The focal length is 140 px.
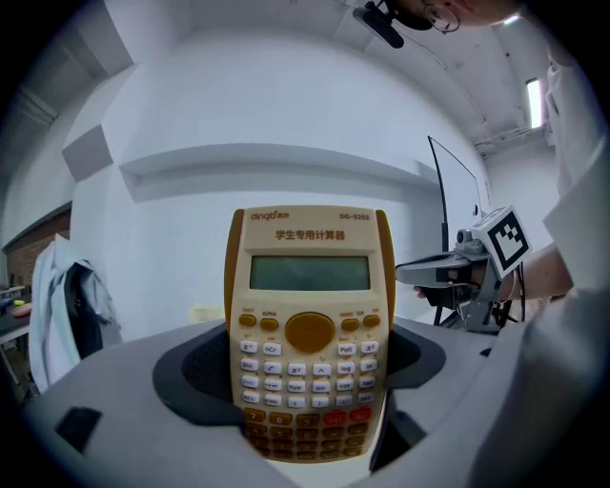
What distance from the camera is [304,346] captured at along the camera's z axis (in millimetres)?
71

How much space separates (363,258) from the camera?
0.275 ft

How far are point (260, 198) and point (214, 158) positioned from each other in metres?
0.304

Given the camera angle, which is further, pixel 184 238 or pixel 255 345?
pixel 184 238

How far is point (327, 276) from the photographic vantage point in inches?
3.23

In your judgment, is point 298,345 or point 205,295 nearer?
point 298,345

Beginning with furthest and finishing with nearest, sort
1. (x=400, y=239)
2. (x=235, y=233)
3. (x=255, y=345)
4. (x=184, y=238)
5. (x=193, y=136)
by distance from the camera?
1. (x=400, y=239)
2. (x=184, y=238)
3. (x=193, y=136)
4. (x=235, y=233)
5. (x=255, y=345)

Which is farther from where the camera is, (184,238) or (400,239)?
(400,239)

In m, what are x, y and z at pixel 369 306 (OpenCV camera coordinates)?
(0.038, 0.037, 0.076)

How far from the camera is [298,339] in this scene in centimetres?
7.1

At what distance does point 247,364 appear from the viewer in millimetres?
67

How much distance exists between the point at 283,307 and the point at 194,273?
728mm

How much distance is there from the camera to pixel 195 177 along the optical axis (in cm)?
58.5

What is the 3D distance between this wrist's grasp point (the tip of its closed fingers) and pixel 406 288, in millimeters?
1171

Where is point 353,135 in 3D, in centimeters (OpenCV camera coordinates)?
(25.8, -57.9, 64.2)

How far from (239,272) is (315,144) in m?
0.697

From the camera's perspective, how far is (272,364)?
0.067 metres

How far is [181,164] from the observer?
53.4 cm

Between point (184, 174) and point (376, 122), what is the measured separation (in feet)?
3.822

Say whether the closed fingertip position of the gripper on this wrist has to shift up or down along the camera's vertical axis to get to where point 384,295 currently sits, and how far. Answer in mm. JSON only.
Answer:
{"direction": "up", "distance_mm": 22}

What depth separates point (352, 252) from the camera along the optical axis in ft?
0.276

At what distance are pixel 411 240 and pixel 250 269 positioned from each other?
4.011 ft

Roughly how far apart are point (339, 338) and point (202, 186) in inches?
32.20

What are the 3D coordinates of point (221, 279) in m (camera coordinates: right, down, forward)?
(-0.397, 0.172, 0.619)

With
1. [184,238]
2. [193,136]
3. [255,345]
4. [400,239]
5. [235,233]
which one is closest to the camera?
[255,345]

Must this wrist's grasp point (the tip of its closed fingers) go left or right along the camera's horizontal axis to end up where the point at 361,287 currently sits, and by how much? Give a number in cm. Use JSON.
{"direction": "right", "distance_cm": 2.6}

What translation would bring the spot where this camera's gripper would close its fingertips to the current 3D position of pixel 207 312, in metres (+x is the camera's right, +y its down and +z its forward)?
(-0.350, 0.187, 0.309)
